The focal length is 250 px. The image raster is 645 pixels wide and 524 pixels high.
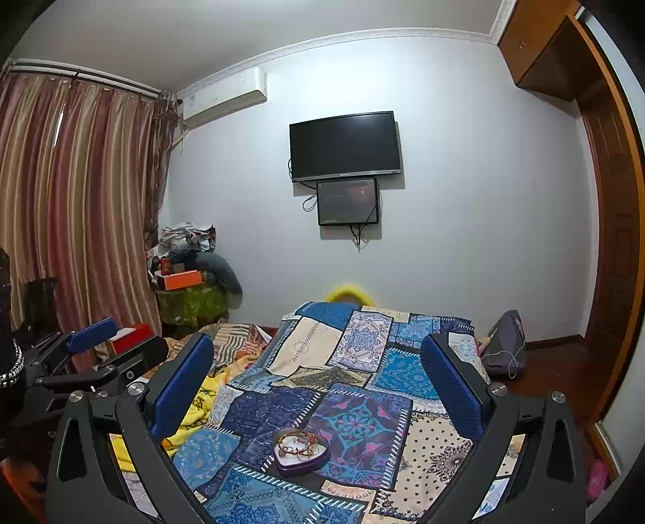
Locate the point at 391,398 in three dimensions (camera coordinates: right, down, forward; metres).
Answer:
(0.178, 0.304, 0.497)

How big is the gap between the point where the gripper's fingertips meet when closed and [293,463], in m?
0.330

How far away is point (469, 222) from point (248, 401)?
157.2 centimetres

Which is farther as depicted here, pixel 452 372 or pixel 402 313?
pixel 402 313

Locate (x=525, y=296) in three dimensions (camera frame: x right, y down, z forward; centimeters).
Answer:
(151.1, 21.5, 130.2)

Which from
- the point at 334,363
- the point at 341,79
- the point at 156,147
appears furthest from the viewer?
the point at 156,147

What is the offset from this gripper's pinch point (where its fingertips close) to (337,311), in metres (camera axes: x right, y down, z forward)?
(0.093, 0.147, 0.888)

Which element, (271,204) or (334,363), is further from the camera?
(271,204)

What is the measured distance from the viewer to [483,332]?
4.739ft

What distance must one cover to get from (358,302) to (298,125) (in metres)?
1.326

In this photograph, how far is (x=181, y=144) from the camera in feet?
6.552

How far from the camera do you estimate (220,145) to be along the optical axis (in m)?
1.859

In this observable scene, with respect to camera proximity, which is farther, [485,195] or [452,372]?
[485,195]

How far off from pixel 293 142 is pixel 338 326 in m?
1.300

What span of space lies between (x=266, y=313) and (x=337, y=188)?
1.109 metres

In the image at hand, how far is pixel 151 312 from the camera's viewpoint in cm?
167.0

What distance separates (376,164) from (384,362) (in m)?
1.196

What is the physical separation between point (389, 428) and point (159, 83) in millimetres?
2942

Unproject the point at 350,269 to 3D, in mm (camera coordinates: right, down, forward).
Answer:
(246, 18, 1693)

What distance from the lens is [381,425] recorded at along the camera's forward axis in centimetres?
40.8

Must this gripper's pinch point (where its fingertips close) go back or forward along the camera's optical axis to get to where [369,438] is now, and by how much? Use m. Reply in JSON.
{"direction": "forward", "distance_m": 0.255}

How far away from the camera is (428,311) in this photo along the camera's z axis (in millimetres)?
1565

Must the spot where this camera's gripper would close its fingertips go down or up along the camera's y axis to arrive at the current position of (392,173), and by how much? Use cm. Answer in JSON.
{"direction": "up", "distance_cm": 62.4}

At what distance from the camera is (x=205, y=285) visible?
1748 millimetres

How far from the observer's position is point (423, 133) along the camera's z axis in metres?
1.369

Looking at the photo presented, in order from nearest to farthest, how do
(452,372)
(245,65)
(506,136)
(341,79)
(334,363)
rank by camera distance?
(452,372)
(334,363)
(506,136)
(341,79)
(245,65)

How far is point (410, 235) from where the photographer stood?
5.006 feet
